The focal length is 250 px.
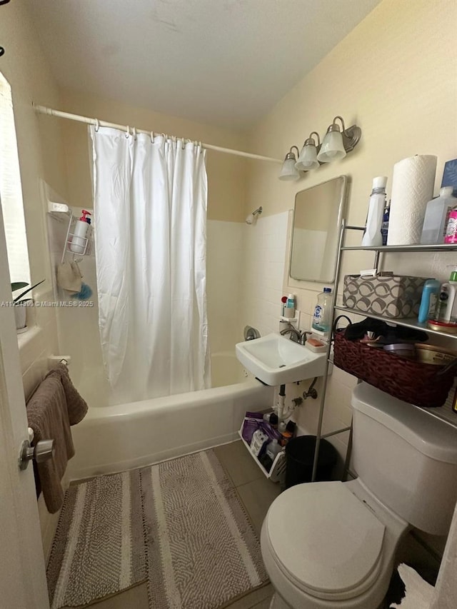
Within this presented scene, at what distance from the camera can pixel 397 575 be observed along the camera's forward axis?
981 millimetres

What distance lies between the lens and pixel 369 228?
983 millimetres

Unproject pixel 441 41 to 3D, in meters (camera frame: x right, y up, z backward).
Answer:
(0.79, 0.97, -0.91)

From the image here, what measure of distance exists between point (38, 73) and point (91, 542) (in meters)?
2.42

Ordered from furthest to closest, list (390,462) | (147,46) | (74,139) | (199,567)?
(74,139) → (147,46) → (199,567) → (390,462)

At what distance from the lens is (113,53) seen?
55.6 inches

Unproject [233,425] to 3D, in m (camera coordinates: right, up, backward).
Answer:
(0.03, -0.88, -1.78)

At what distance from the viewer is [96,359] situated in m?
2.08

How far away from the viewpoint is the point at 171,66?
1494 mm

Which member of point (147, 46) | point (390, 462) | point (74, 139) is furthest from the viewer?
point (74, 139)

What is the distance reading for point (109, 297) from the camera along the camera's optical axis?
4.96 feet

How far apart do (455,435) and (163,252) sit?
160 cm

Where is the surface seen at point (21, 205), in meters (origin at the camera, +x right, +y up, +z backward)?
(-0.89, 0.42, -1.05)

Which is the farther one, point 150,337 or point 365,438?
point 150,337

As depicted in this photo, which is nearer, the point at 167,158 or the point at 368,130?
the point at 368,130

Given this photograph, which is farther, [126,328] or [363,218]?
[126,328]

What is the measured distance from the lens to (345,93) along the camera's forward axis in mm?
1291

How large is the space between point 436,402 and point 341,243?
716mm

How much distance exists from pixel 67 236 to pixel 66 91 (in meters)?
1.08

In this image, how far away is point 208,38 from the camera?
130 cm

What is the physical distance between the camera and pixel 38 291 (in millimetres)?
1245

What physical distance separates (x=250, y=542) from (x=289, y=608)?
1.11 feet

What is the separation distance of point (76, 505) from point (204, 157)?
2.17 meters
